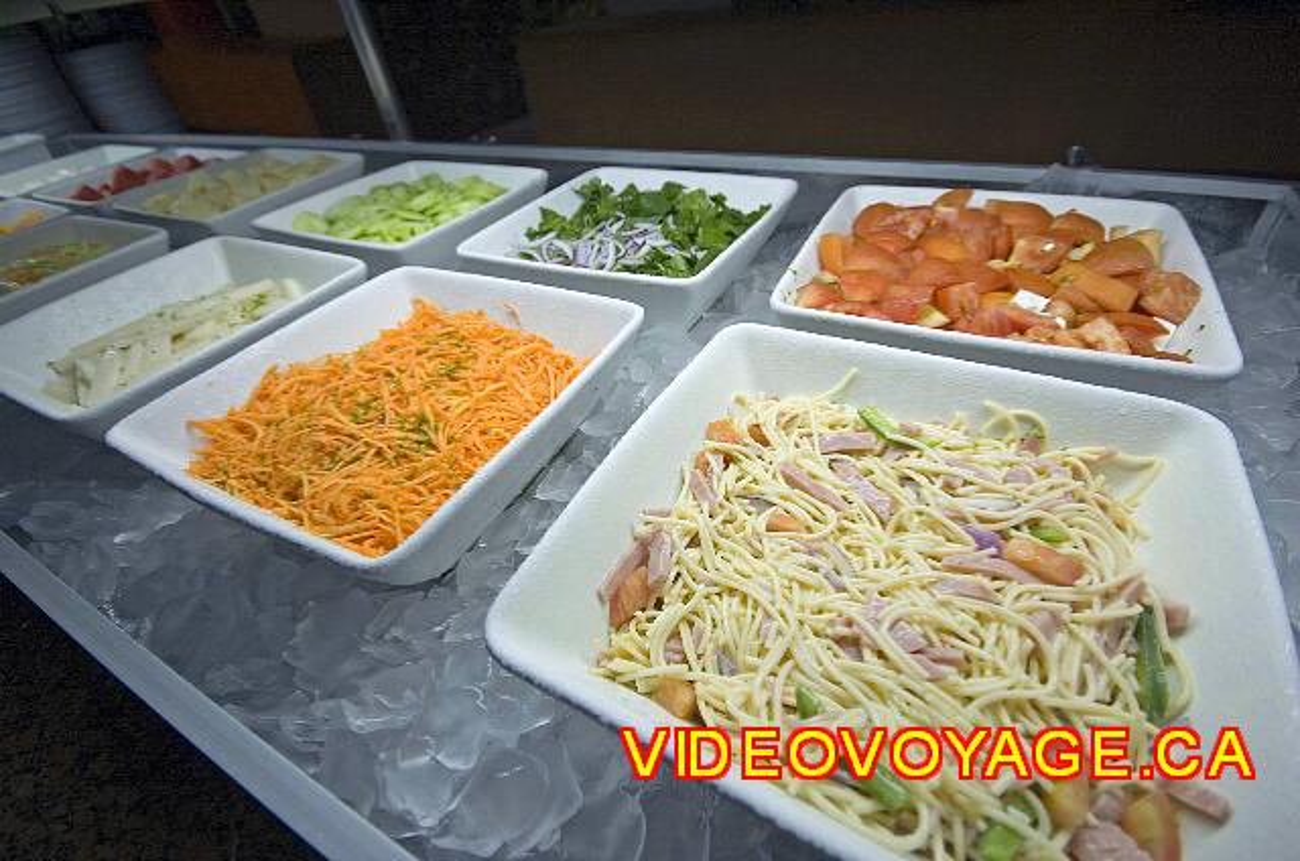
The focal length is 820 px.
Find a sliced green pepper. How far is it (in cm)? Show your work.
Location: (1152, 669)
Endpoints: (1144, 608), (1156, 723)
Span in pixels = √((1156 - 1144)² + (723 - 608)²) = 116 px
Real span ≈ 4.4 cm
Depth = focal length × real span / span in pixels = 820 × 4.4 / 116 = 31.1 cm
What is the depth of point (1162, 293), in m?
0.435
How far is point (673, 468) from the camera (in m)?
0.407
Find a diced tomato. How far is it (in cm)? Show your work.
Location: (1097, 287)
Endpoints: (1057, 271), (1134, 301)
Span in pixels = √((1134 - 1057)² + (301 - 271)²) = 83 px
Real span ≈ 4.5 cm
Depth = focal length × real span / span in pixels = 820 × 4.5 / 83 = 44.5 cm
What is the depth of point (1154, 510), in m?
0.356
